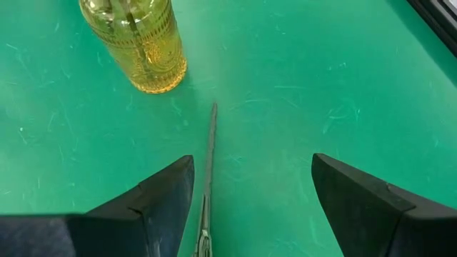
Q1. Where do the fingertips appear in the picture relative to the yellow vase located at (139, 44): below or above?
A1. Below.

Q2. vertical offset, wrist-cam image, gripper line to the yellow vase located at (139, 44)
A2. Up by 5.3 centimeters.

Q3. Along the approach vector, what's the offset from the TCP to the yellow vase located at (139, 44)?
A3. 8.5 centimeters.

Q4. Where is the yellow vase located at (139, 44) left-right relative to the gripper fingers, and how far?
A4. Left by 7.6 centimeters.

